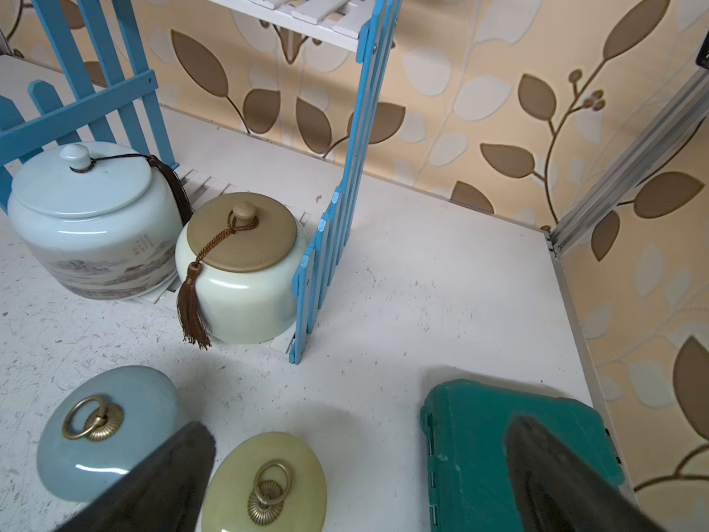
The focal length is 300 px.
Operator: Rejecting the object shown lower in the frame, which of the grey-blue canister or the pale blue jar would be chosen?
Robot: the pale blue jar
Operator: Should someone who says the brown tassel appears right of the gripper in the wrist camera view be corrected?
Robot: yes
Operator: Suppose a robot must pull the brown tassel, not push it, so it lines up with the image centre. Which side of the brown tassel should the gripper hold, left or right?
Robot: right
Operator: With pixel x growing to the right, is the gripper's x-coordinate smaller or larger than the grey-blue canister's in the camera image?
Robot: larger
